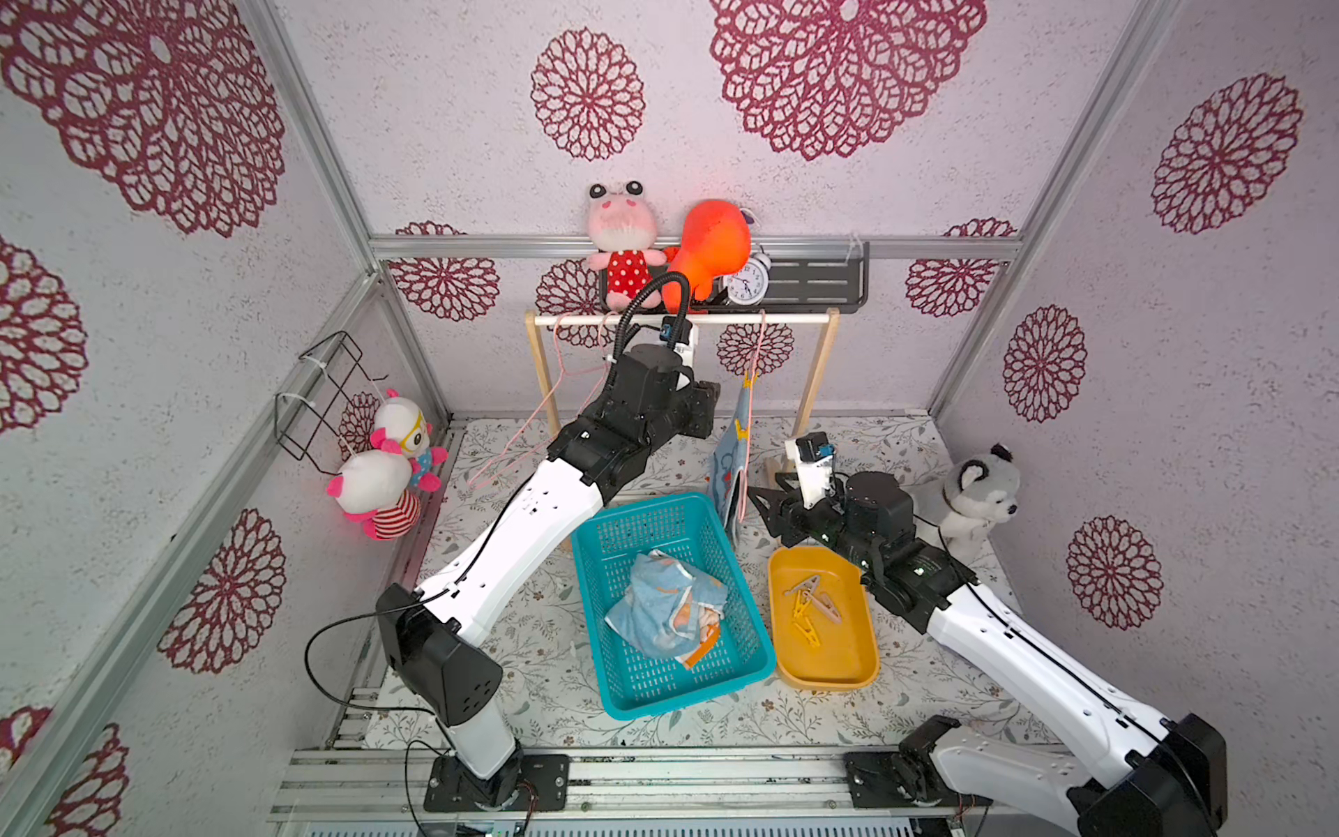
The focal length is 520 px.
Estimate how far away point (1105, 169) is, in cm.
79.9
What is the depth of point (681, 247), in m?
0.883
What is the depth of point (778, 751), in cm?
79.0
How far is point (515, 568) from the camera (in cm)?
46.8
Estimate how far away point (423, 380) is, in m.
1.170
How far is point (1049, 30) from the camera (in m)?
0.730
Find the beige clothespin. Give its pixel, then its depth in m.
(822, 601), 0.920 m
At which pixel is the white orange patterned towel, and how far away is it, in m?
(710, 620), 0.891 m
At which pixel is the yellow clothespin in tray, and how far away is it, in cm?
(805, 628), 89.3 cm
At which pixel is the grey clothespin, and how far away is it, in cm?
(809, 584), 94.8 cm
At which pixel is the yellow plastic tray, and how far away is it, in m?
(823, 619), 0.905 m
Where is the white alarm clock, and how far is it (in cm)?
(747, 287), 91.9 cm
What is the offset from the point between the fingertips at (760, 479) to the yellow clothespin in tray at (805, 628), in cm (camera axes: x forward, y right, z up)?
14.5, 10.4, -26.0
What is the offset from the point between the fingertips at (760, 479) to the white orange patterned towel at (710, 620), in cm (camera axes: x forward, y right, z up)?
14.3, -6.1, -24.6
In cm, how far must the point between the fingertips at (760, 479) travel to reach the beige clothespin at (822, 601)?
31.4
